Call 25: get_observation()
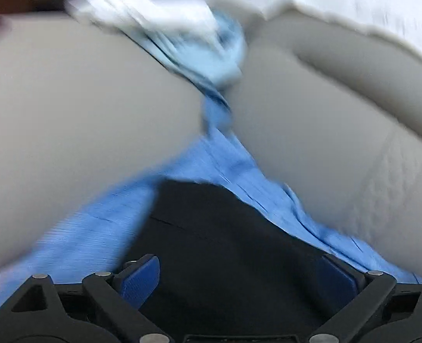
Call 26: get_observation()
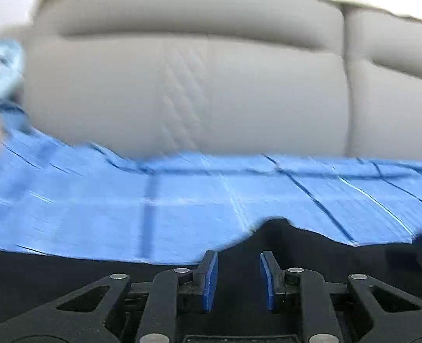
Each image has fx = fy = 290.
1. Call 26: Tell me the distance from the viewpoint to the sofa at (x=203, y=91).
49.7cm from the camera.
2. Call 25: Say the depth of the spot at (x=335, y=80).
Roughly 52.0cm.
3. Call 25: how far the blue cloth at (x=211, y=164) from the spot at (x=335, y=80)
I get 30.1cm.
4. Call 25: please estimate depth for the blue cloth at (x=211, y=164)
It's roughly 46.6cm from the lens.
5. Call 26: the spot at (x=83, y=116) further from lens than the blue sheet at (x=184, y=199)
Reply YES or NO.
YES
